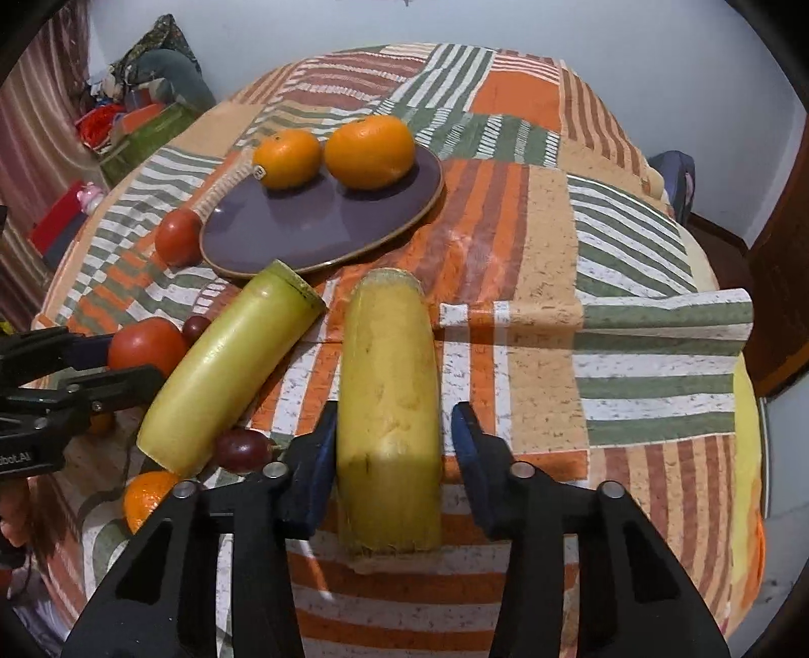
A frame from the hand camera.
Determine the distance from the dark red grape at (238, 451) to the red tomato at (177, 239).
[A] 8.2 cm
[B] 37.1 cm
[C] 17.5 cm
[C] 17.5 cm
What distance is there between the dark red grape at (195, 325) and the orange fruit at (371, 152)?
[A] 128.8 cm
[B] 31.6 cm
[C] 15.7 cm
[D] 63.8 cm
[C] 15.7 cm
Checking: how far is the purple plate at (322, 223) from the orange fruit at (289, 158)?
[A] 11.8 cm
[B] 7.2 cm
[B] 7.2 cm
